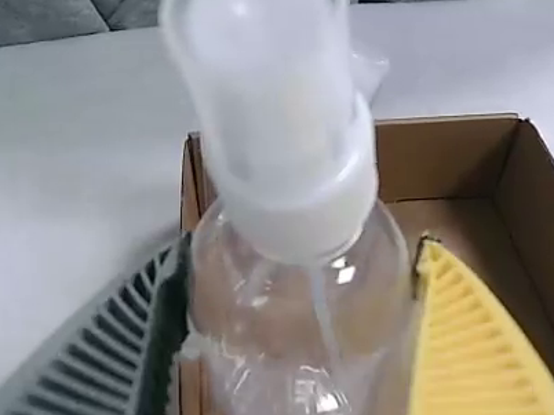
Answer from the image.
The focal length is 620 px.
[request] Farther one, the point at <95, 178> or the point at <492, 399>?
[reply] The point at <95, 178>.
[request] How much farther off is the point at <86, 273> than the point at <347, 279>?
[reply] The point at <86, 273> is 18.4 cm farther back.
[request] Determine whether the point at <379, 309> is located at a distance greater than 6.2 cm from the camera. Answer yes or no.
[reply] Yes.
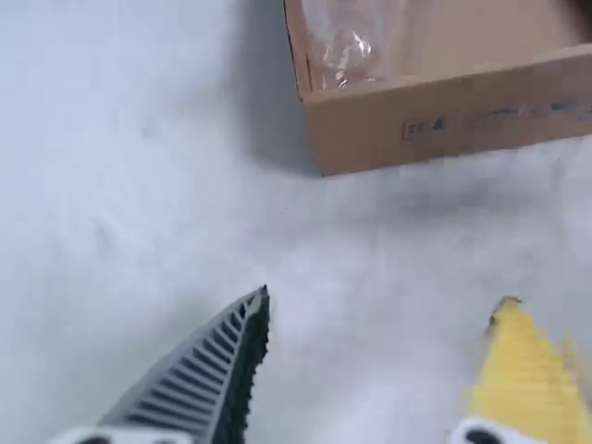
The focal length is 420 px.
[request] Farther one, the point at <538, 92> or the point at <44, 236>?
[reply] The point at <44, 236>.
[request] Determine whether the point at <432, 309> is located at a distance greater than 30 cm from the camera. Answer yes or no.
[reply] No.
